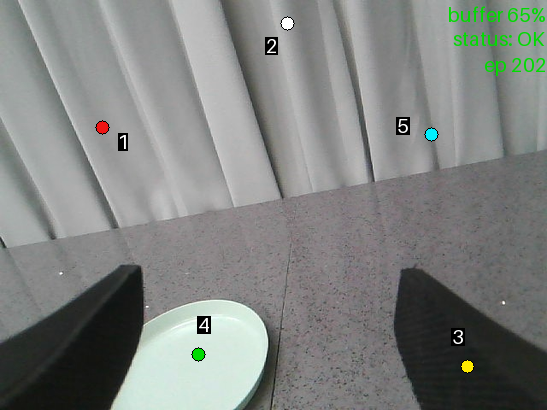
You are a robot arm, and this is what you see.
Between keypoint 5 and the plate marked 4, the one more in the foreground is the plate marked 4.
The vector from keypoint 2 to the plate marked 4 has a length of 20.7 inches.
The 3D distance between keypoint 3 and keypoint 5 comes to 29.1 inches.
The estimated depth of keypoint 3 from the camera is 3.1 inches.
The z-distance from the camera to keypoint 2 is 27.5 inches.
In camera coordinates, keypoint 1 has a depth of 31.7 inches.
